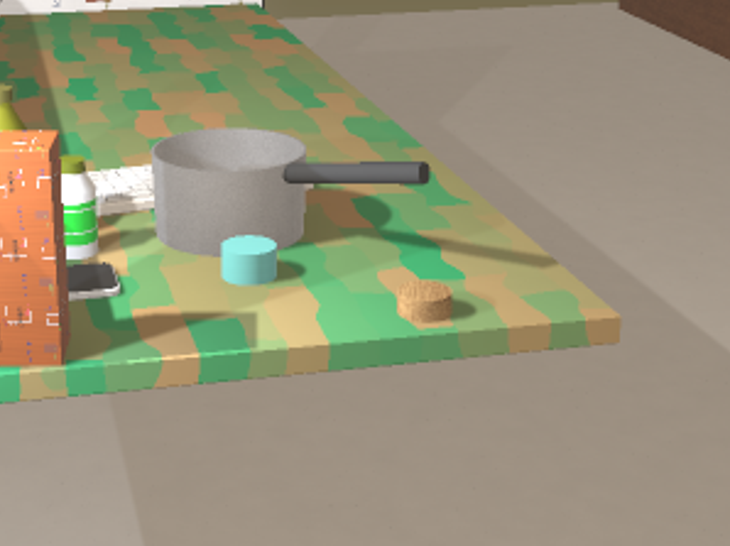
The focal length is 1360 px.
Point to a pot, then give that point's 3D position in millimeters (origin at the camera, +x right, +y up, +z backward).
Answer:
(253, 194), at (-116, 82, -1414)

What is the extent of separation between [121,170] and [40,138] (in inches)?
20.34

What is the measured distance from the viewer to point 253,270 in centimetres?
135.6

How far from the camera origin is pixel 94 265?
138.0 centimetres

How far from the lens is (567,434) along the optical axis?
2.475 meters

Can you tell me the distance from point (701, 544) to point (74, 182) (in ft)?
4.026

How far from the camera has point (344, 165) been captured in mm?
1384

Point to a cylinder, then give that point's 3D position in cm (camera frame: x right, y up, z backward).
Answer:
(425, 302), at (5.5, -2.7, -127.9)

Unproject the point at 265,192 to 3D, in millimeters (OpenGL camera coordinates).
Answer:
(-104, 84, -1419)

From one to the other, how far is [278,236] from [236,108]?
59.7 centimetres

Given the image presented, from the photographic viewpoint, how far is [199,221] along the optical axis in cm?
142.2

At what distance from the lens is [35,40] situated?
244.2 centimetres

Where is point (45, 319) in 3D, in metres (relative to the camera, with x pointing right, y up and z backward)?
(-0.276, -0.041, -1.160)

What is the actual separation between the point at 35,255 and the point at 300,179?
0.361 metres

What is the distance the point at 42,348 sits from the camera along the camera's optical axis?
117.0 cm

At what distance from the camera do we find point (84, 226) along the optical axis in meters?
1.409

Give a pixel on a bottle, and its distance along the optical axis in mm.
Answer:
(79,209), 1399 mm
